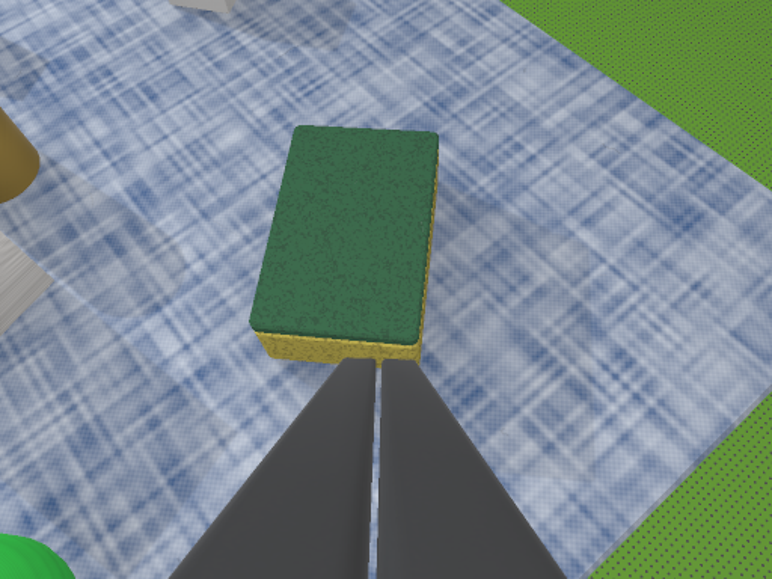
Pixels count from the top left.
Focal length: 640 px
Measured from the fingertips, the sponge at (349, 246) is 12.6 centimetres away.
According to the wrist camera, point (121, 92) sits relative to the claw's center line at 3.8 centimetres up.
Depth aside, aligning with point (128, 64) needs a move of 14.0 centimetres to the left and 5.2 centimetres up.
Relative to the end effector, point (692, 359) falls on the right.
